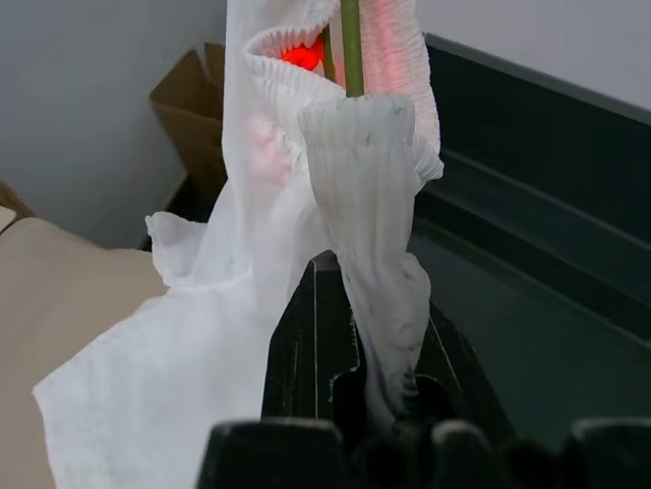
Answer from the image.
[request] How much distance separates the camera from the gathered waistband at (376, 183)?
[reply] 64 millimetres
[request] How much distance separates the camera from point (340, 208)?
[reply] 67 millimetres
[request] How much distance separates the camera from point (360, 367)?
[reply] 59 millimetres
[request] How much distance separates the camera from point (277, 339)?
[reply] 65 millimetres
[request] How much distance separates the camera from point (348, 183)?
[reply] 65 millimetres
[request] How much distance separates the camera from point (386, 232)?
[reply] 66 millimetres
